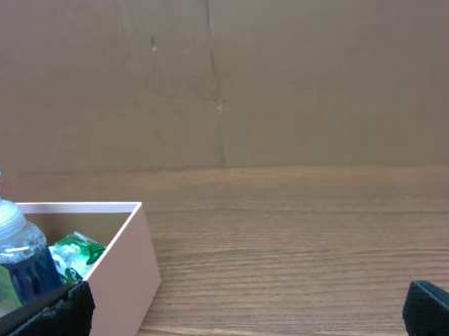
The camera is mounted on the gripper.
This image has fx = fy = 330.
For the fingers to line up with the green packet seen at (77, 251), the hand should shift 14.2 centimetres left.
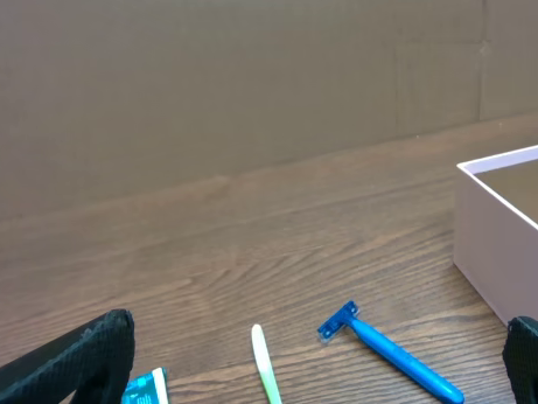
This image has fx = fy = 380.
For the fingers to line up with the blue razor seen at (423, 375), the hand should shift 6.8 centimetres right.
